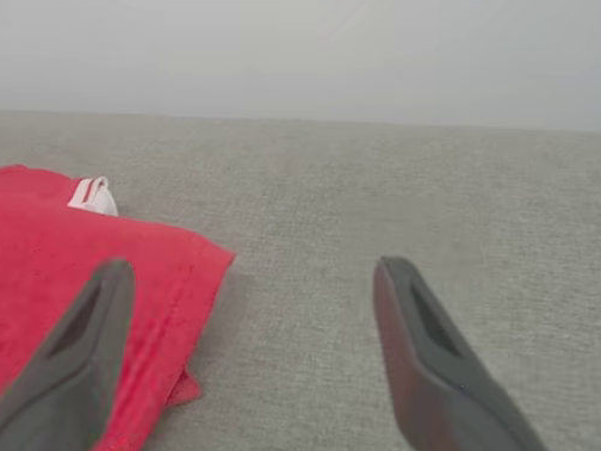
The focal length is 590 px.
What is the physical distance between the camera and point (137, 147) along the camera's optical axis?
1.252 feet

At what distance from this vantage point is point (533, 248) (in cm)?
28.8

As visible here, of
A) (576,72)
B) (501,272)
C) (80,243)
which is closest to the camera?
(80,243)

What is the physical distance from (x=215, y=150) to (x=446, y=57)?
0.250m

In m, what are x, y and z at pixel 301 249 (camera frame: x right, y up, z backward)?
(0.000, -0.012, -0.292)

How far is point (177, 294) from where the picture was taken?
217mm

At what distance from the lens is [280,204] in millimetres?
321

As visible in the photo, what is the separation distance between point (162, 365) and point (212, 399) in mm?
35

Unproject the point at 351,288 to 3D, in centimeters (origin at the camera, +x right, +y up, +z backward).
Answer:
(2.2, -2.8, -27.1)

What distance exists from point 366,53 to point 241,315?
1.088 ft

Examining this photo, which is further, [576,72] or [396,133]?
[576,72]

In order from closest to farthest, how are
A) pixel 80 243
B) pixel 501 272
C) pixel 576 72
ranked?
pixel 80 243
pixel 501 272
pixel 576 72

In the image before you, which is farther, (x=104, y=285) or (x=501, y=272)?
(x=501, y=272)

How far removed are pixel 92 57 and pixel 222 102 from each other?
0.138 metres

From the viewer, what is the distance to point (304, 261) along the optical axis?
28.5 centimetres

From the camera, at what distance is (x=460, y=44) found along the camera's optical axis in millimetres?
503

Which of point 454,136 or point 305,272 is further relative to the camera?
point 454,136

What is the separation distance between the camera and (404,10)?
1.614 feet

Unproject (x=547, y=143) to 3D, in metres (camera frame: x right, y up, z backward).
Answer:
(0.144, 0.048, -0.357)

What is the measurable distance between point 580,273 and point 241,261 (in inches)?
5.94

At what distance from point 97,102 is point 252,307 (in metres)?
0.410

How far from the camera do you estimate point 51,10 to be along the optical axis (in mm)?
532

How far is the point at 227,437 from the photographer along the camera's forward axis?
223mm
